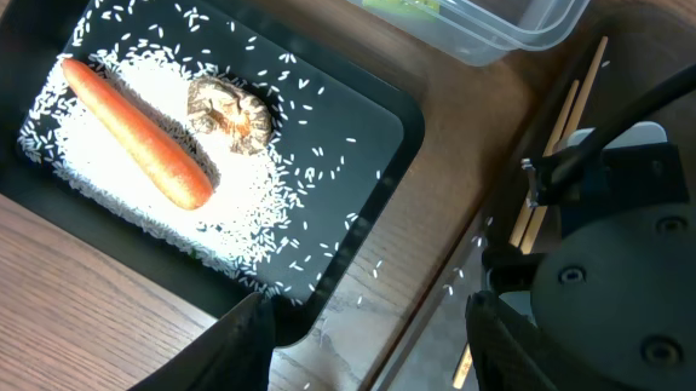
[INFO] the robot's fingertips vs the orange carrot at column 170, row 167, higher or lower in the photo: Lower.
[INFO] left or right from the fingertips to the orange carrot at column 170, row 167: Left.
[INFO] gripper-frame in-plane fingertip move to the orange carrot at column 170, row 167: Left by 13.3 centimetres, down by 3.9 centimetres.
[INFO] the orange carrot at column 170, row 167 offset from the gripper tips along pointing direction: 16.5 centimetres.
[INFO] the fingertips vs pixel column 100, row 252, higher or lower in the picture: Lower.
